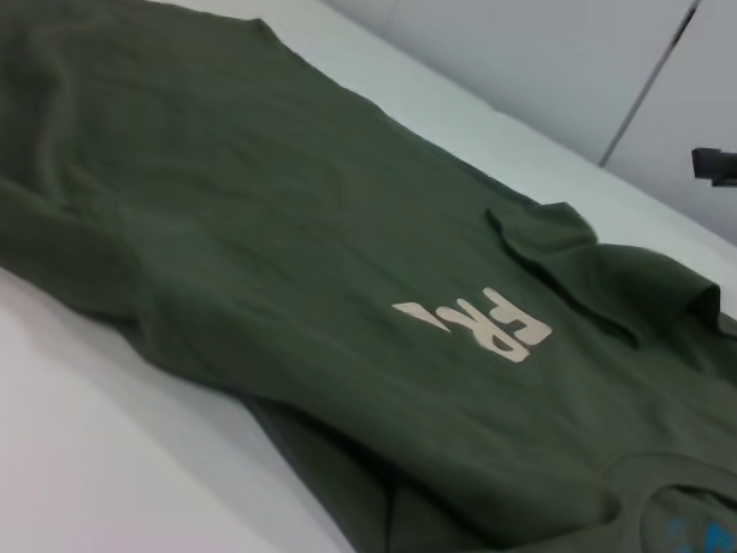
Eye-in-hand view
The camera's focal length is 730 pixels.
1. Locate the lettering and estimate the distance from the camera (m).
(481, 325), 0.391 meters
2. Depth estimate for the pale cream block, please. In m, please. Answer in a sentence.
I can't find the pale cream block in this picture.
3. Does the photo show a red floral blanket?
No.
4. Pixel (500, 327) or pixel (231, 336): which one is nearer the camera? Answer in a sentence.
The closer one is pixel (231, 336).
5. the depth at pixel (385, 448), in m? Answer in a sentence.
It's 0.253 meters away.
